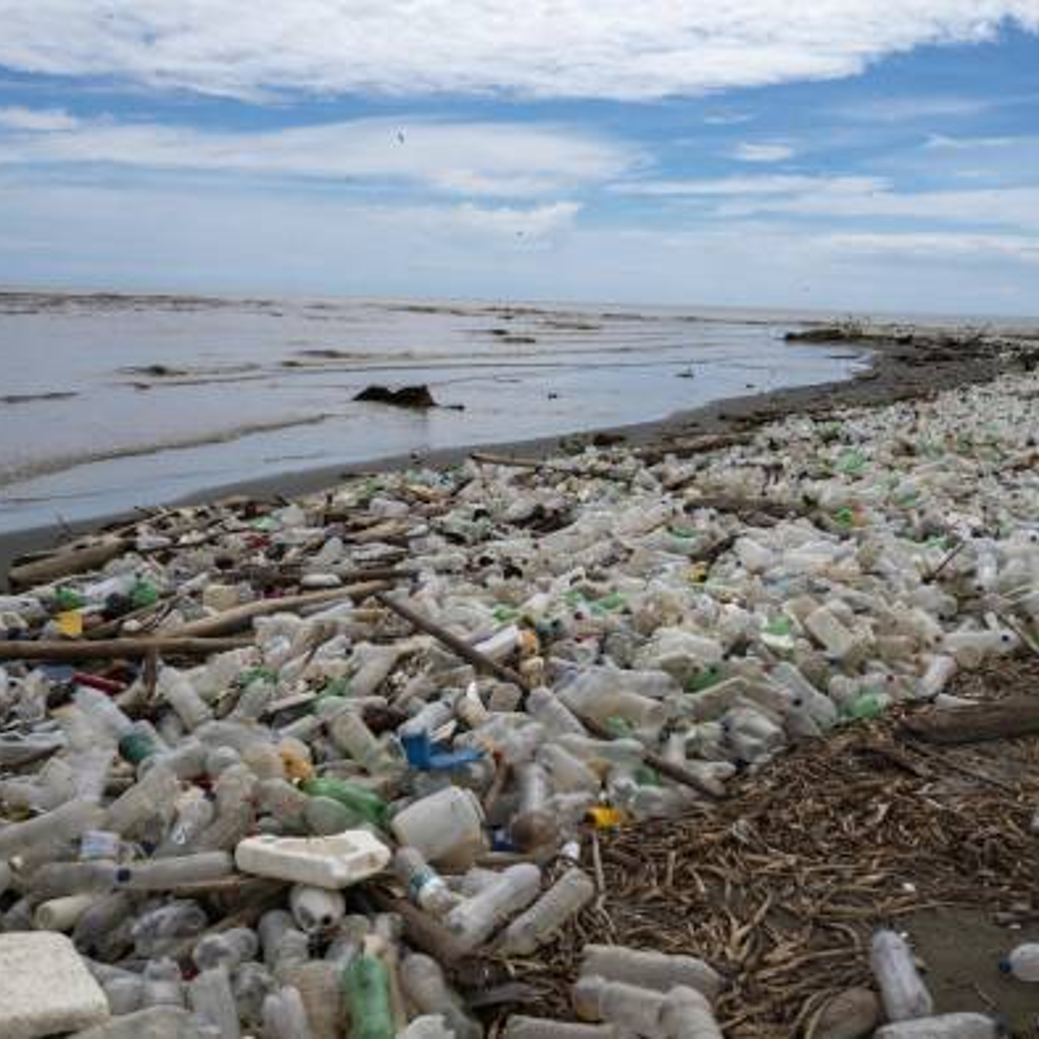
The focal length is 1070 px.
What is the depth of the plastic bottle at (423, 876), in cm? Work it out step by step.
Edges: (395, 851), (453, 908)
Physical size ≈ 20.4 cm
Size in the image = √((453 - 395)² + (908 - 851)²) = 81 px
Distance from the camera = focal length × physical size / size in the image = 1070 × 20.4 / 81 = 269.5 cm
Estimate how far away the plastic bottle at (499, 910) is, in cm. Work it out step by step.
Edges: (455, 936), (539, 866)
Physical size ≈ 27.6 cm
Size in the image = √((539 - 455)² + (936 - 866)²) = 109 px
Distance from the camera = focal length × physical size / size in the image = 1070 × 27.6 / 109 = 270.9 cm
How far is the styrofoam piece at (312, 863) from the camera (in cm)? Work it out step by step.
Edges: (234, 866), (392, 855)
Physical size ≈ 38.7 cm
Size in the image = √((392 - 234)² + (866 - 855)²) = 158 px
Distance from the camera = focal length × physical size / size in the image = 1070 × 38.7 / 158 = 262.1 cm
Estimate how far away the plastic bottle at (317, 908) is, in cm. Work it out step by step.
Edges: (289, 907), (346, 907)
Physical size ≈ 13.6 cm
Size in the image = 346 - 289 = 57 px
Distance from the camera = focal length × physical size / size in the image = 1070 × 13.6 / 57 = 255.3 cm
